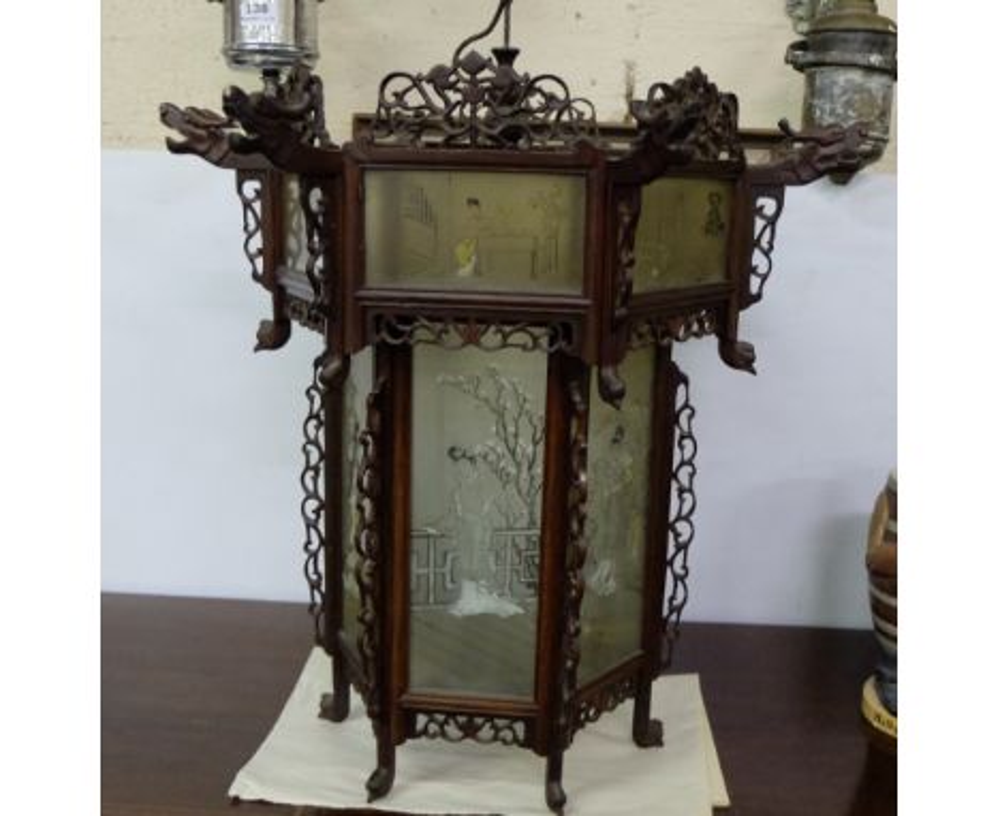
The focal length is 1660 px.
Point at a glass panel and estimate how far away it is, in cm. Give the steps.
Position in the image: (475, 518)
Opposite edges: (471, 693), (479, 351)
Span in pixels = √((479 − 471)² + (693 − 351)²) = 342 px
Physical span ≈ 24.4 cm
Distance = focal length × physical span / span in pixels = 1660 × 24.4 / 342 = 118.4 cm
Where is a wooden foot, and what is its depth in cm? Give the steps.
Position in the image: (644, 718)
Opposite edges: (642, 684), (648, 746)
Span in pixels = √((648 − 642)² + (746 − 684)²) = 62 px
Physical span ≈ 4.9 cm
Distance = focal length × physical span / span in pixels = 1660 × 4.9 / 62 = 131.2 cm
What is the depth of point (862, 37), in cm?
136.6
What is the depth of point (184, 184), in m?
1.503
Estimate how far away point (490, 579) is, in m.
1.200
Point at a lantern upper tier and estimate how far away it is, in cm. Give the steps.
Position in the image: (509, 210)
Opposite edges: (169, 146), (849, 171)
Span in pixels = √((849 − 169)² + (171 − 146)²) = 680 px
Physical span ≈ 44.8 cm
Distance = focal length × physical span / span in pixels = 1660 × 44.8 / 680 = 109.4 cm
